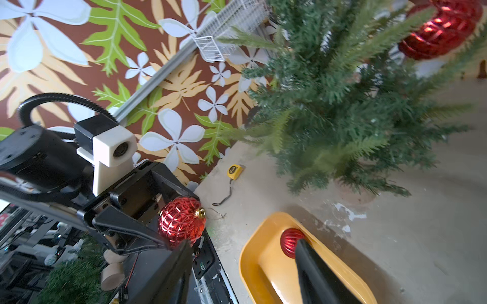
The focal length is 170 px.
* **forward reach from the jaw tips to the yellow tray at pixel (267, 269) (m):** 0.184
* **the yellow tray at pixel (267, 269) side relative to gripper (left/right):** right
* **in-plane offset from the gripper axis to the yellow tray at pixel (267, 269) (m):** right: 0.059, down: 0.328
